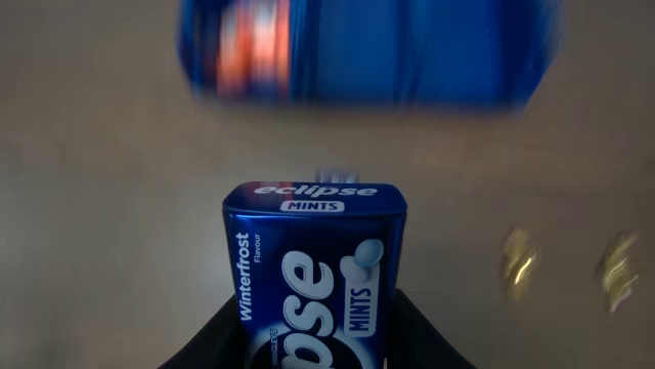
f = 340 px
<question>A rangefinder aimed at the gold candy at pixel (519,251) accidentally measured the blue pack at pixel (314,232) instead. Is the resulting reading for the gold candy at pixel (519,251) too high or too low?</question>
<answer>too low</answer>
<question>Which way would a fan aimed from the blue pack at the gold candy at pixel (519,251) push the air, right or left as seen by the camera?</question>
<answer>right</answer>
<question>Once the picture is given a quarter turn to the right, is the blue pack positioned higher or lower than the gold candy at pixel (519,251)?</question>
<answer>higher</answer>
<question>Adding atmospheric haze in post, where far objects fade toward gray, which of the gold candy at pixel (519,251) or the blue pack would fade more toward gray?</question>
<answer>the gold candy</answer>
